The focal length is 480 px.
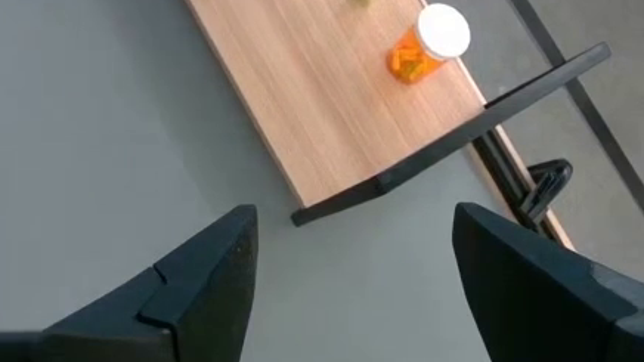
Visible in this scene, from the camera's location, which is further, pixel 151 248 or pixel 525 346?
pixel 151 248

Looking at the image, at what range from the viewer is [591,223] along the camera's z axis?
1.519 meters

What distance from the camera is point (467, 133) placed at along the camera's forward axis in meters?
0.263

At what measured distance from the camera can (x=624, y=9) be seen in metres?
1.741

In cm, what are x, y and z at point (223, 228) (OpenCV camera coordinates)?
(-1.9, 0.9, 9.3)

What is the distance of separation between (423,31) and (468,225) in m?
0.292

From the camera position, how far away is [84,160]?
1.215 ft

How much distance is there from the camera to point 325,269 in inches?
16.22

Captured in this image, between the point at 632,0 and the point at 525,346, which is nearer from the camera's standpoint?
the point at 525,346

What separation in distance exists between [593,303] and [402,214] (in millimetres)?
378

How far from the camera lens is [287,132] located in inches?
14.85

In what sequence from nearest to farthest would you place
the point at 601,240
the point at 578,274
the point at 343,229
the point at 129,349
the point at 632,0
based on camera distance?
1. the point at 129,349
2. the point at 578,274
3. the point at 343,229
4. the point at 601,240
5. the point at 632,0

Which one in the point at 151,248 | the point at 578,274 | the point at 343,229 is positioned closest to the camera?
the point at 578,274

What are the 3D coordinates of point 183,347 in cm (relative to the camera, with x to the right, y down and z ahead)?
(-1.8, 2.2, 6.4)

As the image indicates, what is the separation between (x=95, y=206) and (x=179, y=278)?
0.332m

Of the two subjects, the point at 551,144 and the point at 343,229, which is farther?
the point at 551,144

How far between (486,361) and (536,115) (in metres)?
1.272

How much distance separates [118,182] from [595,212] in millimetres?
1554

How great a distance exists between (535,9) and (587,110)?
0.384 m

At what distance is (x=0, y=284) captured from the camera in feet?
1.114

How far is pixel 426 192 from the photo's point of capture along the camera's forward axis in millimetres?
450

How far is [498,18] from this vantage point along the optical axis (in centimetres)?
154.8

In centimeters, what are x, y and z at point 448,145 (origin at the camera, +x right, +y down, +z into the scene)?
(6.8, -1.9, 25.8)
